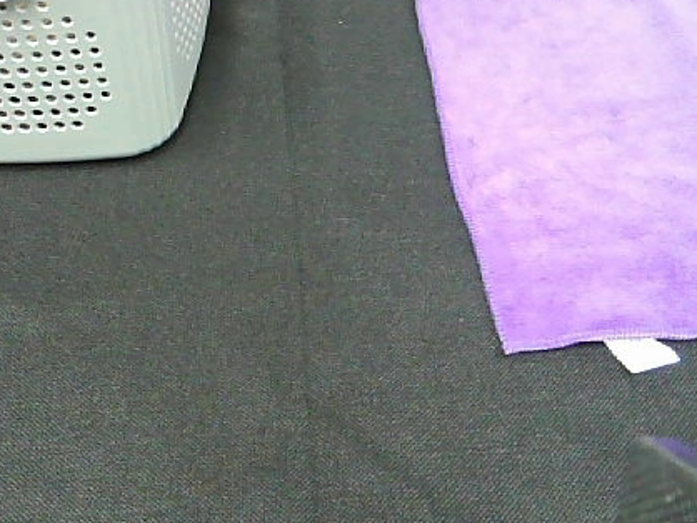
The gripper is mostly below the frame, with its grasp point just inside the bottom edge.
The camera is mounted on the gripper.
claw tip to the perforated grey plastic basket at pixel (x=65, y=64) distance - 0.395 meters.
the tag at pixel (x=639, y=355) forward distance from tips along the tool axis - 0.287 meters.
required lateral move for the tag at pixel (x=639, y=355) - Right.
